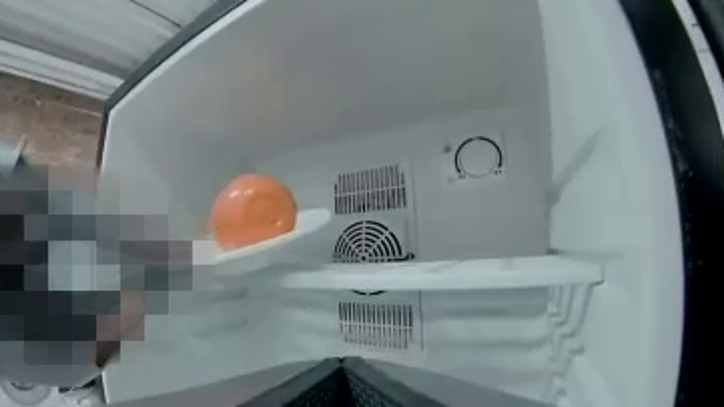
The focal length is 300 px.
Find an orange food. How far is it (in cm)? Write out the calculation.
Position in the image: (255, 209)
Edge pixels: (209, 222), (291, 195)
Span in pixels = sqrt((291 - 209)^2 + (222 - 195)^2) = 86 px
Actual span ≈ 4.6 cm
Distance from the camera = focal length * actual span / span in pixels = 300 * 4.6 / 86 = 16.0 cm
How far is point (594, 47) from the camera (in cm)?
7.5
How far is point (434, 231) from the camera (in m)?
0.293
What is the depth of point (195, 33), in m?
0.179
